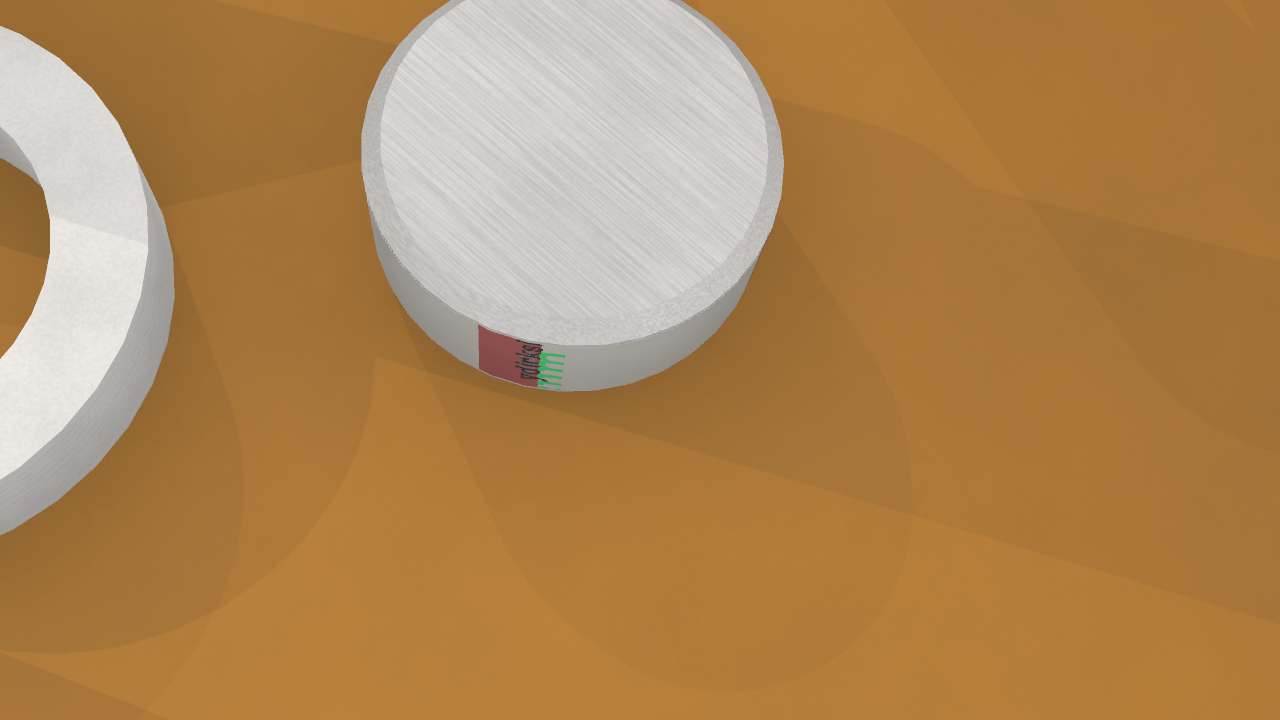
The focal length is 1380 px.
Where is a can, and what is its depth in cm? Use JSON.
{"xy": [570, 184], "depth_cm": 27.1}
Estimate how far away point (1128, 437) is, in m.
0.302
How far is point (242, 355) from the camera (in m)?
0.288
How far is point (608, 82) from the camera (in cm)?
28.0
